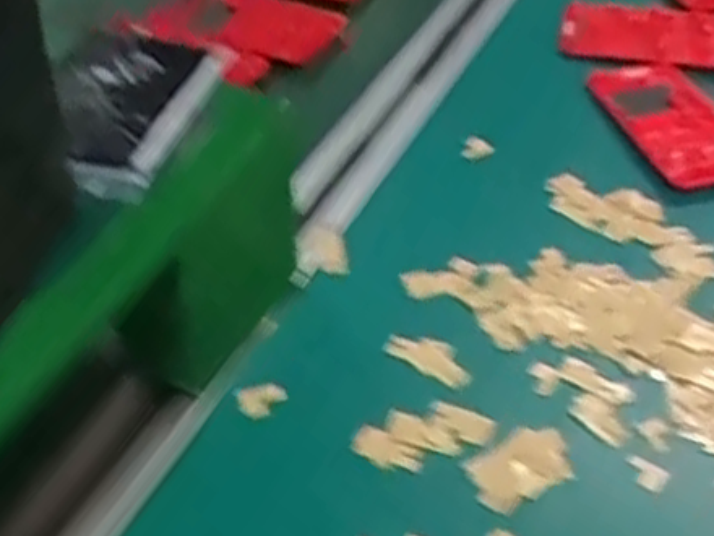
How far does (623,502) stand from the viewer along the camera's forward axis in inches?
17.91

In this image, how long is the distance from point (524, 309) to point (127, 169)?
0.680ft

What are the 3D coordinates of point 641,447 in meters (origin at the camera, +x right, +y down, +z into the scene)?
(0.127, 0.080, 0.476)

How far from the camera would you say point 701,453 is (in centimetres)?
47.4

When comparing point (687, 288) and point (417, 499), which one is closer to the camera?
point (417, 499)

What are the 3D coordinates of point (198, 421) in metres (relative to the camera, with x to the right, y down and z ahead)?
(-0.070, 0.068, 0.487)

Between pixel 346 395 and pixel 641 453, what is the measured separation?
13.6cm

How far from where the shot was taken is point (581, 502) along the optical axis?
1.495 ft

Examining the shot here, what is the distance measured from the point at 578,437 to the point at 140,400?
0.203 metres

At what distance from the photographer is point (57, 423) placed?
51.6 cm

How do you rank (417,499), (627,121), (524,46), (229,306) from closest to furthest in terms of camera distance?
(417,499)
(229,306)
(627,121)
(524,46)

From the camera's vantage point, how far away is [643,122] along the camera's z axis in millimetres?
650

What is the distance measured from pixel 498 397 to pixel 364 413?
63mm

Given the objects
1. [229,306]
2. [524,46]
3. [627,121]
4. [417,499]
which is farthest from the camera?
[524,46]

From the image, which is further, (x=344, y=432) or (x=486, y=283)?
(x=486, y=283)

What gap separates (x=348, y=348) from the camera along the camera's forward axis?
0.520 m

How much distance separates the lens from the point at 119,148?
0.453 m

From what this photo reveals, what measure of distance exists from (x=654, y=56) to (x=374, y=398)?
35.3 centimetres

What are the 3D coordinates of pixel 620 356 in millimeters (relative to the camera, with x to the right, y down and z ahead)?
(127, 43, 517)

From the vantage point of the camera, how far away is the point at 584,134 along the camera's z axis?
689 mm

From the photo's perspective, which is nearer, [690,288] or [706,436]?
[706,436]

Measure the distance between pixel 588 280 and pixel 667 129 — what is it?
151mm

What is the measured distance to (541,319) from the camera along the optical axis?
1.737ft
